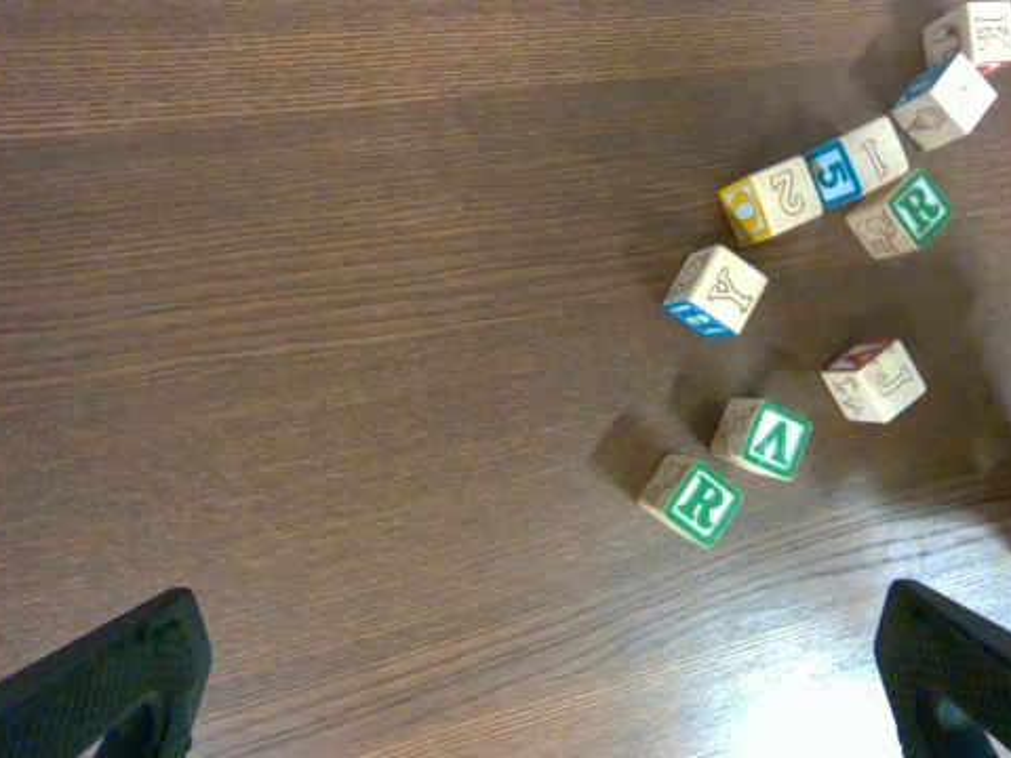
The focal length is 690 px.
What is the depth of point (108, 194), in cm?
27.8
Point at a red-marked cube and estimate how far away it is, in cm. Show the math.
Pixel: (866, 380)
Edge pixels: (837, 406), (910, 360)
Span in the image = sqrt((910 - 837)^2 + (406 - 360)^2) = 86 px
Physical span ≈ 4.1 cm
Depth = focal length * physical span / span in the image = 690 * 4.1 / 86 = 32.9 cm
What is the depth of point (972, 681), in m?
0.07
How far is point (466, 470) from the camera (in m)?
0.31
